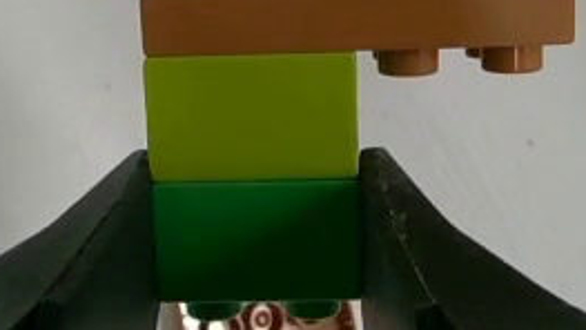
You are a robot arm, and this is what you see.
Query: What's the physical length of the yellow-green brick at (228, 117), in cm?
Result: Roughly 3.1 cm at its longest.
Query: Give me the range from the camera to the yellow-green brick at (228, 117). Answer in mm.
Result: About 130 mm from the camera.
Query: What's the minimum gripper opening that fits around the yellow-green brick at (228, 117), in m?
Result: I'd say 0.018 m.
